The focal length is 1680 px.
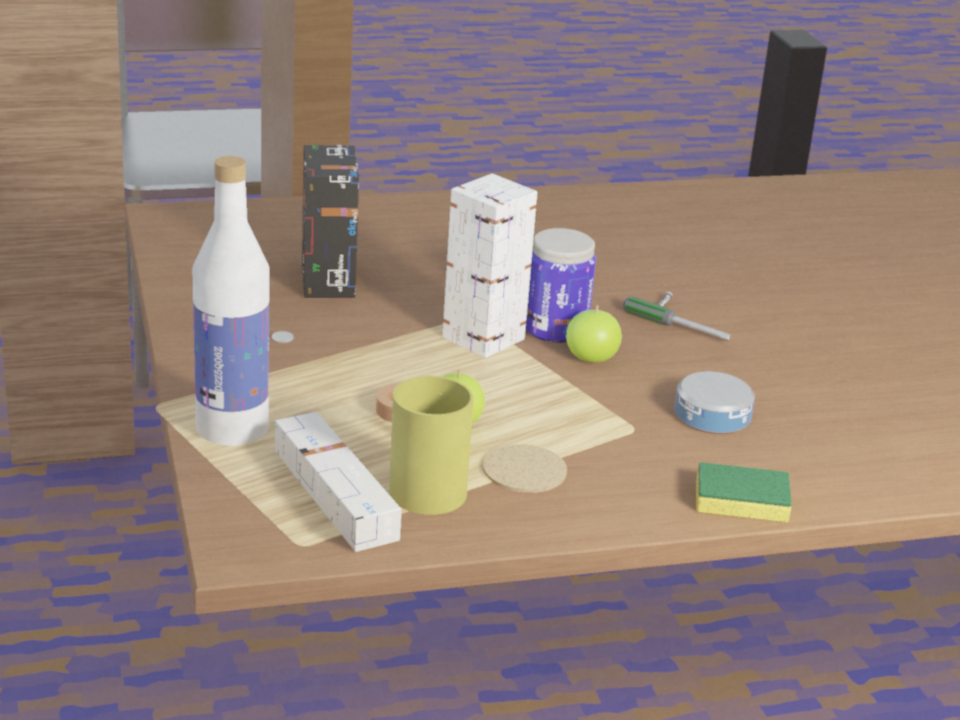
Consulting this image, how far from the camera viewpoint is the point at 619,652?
285.7 centimetres

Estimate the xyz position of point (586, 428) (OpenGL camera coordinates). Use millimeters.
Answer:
(115, -74, -1819)

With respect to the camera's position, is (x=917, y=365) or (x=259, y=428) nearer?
(x=259, y=428)

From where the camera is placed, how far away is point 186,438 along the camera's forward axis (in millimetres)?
1749

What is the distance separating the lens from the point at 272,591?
5.076 feet

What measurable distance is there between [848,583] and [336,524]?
168.7 cm

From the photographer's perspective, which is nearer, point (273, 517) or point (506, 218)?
point (273, 517)

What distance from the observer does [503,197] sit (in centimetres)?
187.7

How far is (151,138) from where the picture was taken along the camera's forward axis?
3.534m

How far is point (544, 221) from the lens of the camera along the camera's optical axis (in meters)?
2.298

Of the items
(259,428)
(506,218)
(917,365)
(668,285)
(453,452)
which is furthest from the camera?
(668,285)

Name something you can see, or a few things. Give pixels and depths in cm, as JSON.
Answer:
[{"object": "jar", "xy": [559, 282], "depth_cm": 194.4}, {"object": "mug", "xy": [430, 444], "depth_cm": 161.5}]

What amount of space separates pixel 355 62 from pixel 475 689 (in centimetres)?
310.8

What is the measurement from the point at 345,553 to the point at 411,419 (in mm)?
142

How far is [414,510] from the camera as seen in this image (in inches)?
65.12

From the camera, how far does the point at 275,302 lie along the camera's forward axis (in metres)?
2.034

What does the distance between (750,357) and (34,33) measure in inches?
58.50

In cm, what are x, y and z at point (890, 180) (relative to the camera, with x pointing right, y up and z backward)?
(61.5, 26.9, -251.2)
